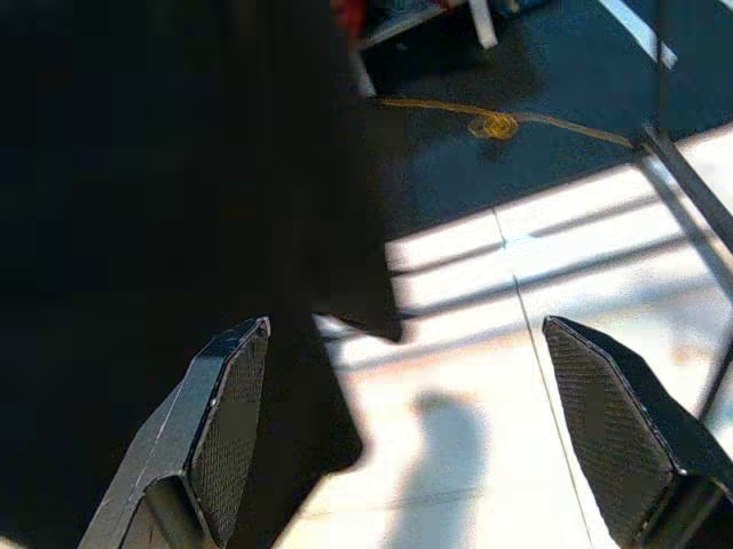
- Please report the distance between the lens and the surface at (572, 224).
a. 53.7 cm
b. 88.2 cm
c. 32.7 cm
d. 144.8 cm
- b. 88.2 cm
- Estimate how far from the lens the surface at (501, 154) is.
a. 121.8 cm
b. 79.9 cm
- a. 121.8 cm
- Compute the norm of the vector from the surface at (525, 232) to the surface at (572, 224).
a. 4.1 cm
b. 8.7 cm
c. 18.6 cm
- b. 8.7 cm
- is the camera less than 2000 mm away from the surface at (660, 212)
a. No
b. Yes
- b. Yes
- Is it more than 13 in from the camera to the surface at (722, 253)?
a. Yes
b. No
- a. Yes
